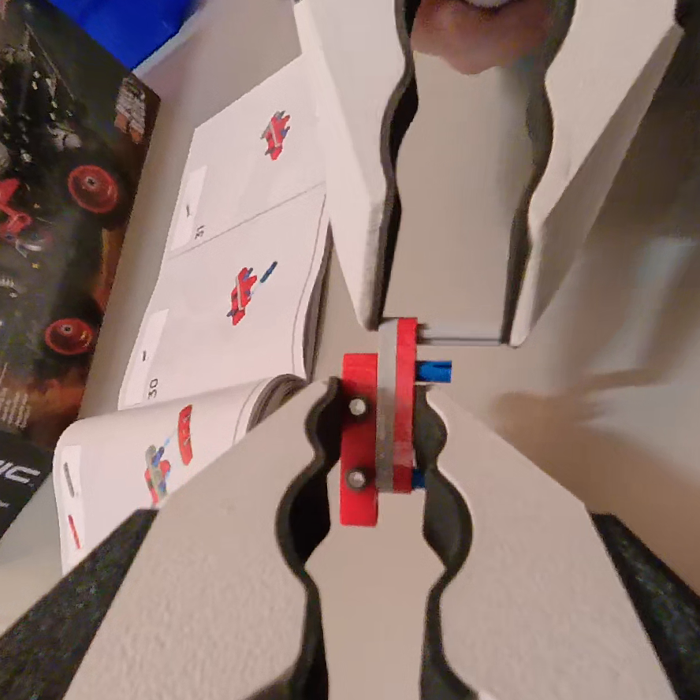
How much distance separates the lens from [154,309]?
341 mm

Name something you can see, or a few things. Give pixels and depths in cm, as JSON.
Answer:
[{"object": "red assembly", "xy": [379, 429], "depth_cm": 13.6}]

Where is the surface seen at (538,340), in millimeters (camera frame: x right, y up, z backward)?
(55, 1, -187)

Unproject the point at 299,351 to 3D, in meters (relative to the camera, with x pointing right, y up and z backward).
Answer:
(-0.019, -0.003, -0.246)

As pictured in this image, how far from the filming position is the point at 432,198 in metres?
0.246

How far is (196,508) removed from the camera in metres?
0.094

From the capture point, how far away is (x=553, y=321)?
0.186 metres

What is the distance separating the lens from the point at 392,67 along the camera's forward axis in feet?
0.440

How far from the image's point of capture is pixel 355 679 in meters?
0.171

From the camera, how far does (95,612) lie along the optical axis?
76 mm

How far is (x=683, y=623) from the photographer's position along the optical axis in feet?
0.236
